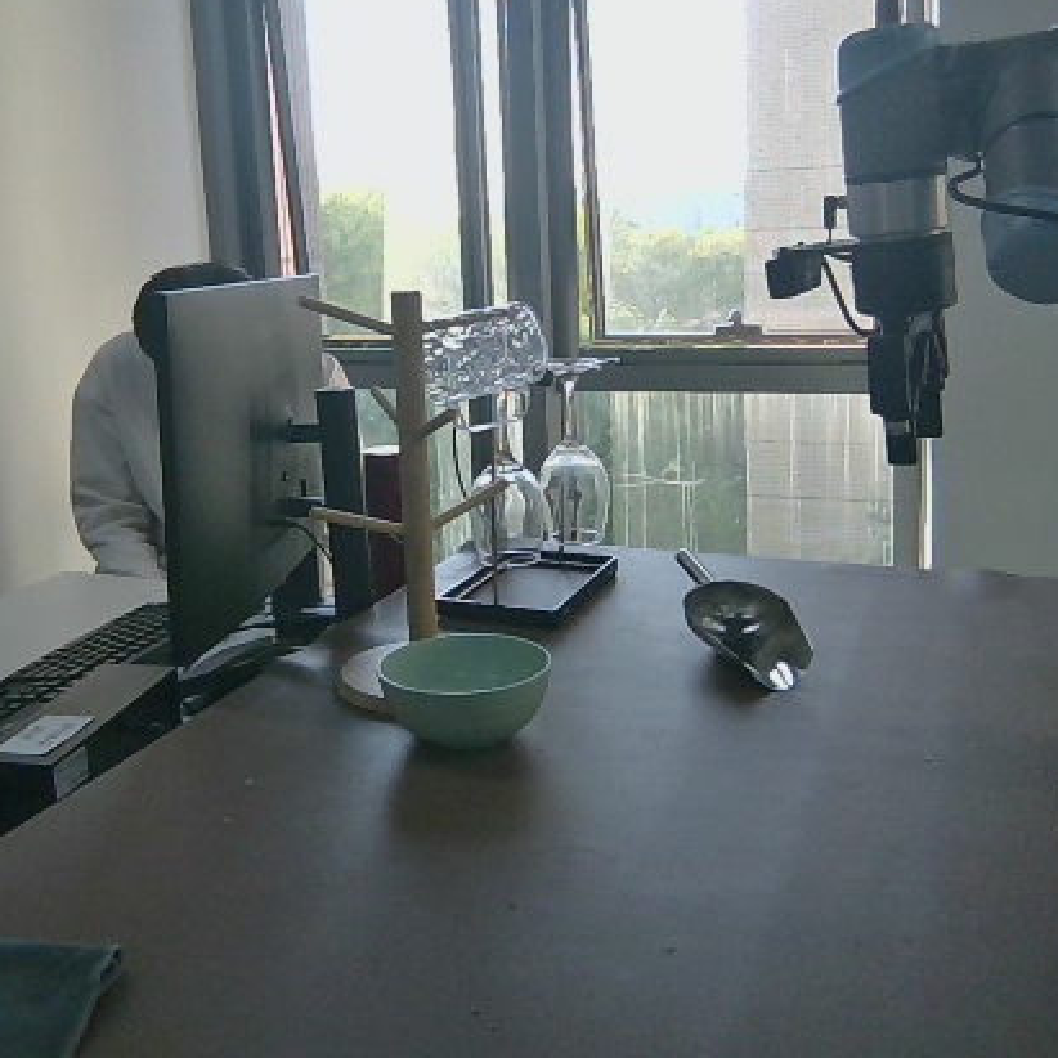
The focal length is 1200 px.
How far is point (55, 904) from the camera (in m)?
0.708
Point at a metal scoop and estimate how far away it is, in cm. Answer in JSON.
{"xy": [755, 631], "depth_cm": 106.2}
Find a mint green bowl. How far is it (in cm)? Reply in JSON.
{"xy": [503, 683], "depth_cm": 94.9}
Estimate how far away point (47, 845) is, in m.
0.778
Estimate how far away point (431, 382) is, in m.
0.990
